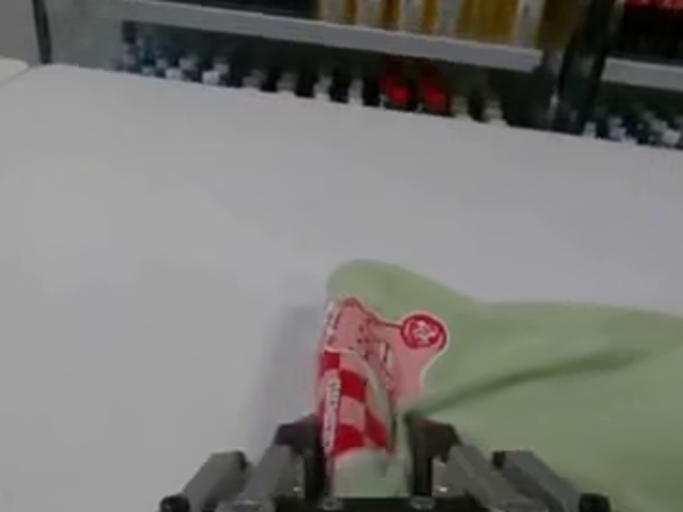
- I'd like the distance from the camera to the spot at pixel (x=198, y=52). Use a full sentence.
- The z-distance from the camera to the spot at pixel (x=198, y=52) is 141.9 cm.
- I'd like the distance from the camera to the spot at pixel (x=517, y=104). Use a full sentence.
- The z-distance from the camera to the spot at pixel (x=517, y=104) is 135.2 cm.
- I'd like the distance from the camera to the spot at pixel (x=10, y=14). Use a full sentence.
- The z-distance from the camera to the spot at pixel (x=10, y=14) is 182.3 cm.
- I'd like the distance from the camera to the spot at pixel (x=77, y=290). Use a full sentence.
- The z-distance from the camera to the spot at pixel (x=77, y=290) is 30.0 cm.
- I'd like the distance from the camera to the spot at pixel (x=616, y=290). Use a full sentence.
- The z-distance from the camera to the spot at pixel (x=616, y=290) is 36.3 cm.
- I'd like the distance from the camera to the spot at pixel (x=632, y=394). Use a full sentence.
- The z-distance from the camera to the spot at pixel (x=632, y=394) is 27.1 cm.
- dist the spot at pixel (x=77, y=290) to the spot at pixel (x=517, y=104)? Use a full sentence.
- As the crow flies, the spot at pixel (x=77, y=290) to the spot at pixel (x=517, y=104) is 120.9 cm.
